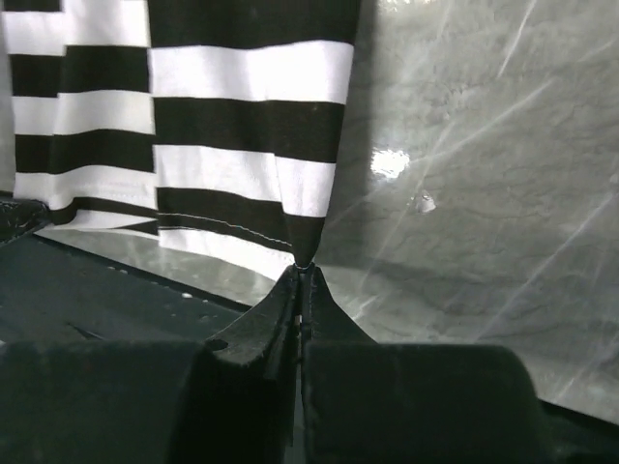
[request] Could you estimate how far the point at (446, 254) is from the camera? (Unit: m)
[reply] 0.146 m.
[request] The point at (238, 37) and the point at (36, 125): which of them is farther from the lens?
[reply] The point at (36, 125).
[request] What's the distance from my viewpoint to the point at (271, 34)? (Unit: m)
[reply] 0.132 m.
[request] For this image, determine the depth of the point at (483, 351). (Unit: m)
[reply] 0.034 m.
